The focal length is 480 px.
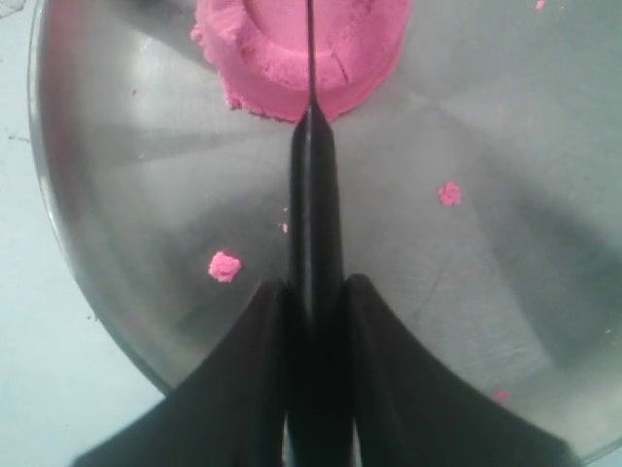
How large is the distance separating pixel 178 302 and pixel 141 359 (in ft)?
0.06

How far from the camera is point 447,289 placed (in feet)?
0.55

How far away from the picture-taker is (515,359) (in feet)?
0.55

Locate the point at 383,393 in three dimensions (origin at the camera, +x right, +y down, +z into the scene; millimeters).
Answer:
(12, 31, 81)

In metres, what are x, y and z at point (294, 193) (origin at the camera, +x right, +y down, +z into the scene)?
(-0.003, -0.004, 0.116)

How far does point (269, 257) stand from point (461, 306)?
0.07 m

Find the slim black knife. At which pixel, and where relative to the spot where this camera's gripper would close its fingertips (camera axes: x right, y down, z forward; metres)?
(313, 195), offset (-0.001, -0.037, -0.007)

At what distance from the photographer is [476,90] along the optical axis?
176 mm

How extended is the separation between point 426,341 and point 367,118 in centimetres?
8.0

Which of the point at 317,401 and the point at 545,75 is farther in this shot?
the point at 545,75

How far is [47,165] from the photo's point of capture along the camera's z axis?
5.73 inches

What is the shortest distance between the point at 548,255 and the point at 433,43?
0.09 metres

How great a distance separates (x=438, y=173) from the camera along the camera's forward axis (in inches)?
6.77

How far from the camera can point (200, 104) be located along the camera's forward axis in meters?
0.16

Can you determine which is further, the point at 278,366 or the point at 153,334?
the point at 153,334

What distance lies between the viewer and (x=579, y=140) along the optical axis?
0.18 meters

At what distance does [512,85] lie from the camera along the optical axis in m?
0.18
